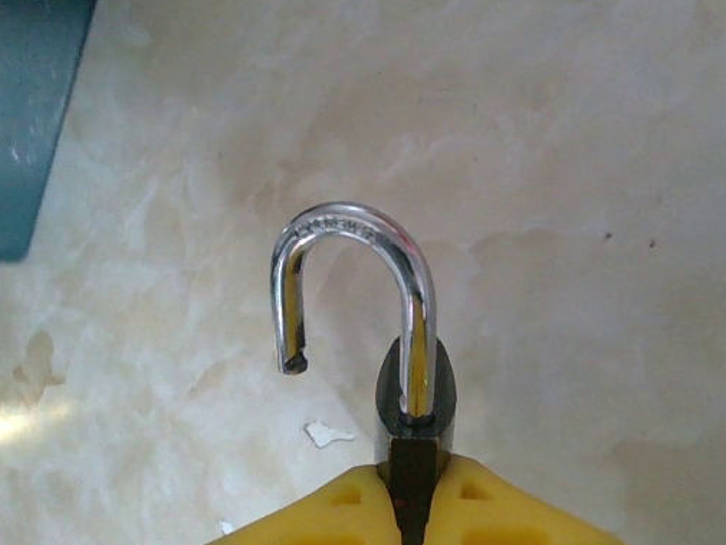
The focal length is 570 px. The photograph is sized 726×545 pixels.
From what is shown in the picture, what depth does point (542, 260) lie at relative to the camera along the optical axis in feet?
0.37

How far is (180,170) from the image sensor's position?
0.608 feet

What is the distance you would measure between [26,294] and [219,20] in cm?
15.4

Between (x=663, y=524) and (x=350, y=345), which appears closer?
(x=663, y=524)

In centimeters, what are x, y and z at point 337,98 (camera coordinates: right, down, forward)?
(-0.6, -4.5, 14.6)

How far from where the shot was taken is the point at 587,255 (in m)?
0.11

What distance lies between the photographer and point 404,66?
13.4 centimetres

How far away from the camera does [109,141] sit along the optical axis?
0.21 metres

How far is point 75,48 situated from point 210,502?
168 mm

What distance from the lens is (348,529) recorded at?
70 mm

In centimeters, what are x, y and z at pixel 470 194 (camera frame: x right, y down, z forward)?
(2.4, -1.7, 12.4)

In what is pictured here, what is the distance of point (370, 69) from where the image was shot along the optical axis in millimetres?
140

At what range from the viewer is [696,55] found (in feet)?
0.32

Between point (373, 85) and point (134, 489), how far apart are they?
0.535ft

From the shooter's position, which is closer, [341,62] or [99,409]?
[341,62]

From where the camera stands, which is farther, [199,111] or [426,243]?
[199,111]

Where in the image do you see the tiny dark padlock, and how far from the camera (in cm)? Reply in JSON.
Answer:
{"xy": [411, 416], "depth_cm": 8.6}

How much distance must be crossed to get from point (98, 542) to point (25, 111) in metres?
0.17

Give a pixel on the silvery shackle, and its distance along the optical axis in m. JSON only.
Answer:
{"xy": [355, 229], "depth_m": 0.081}
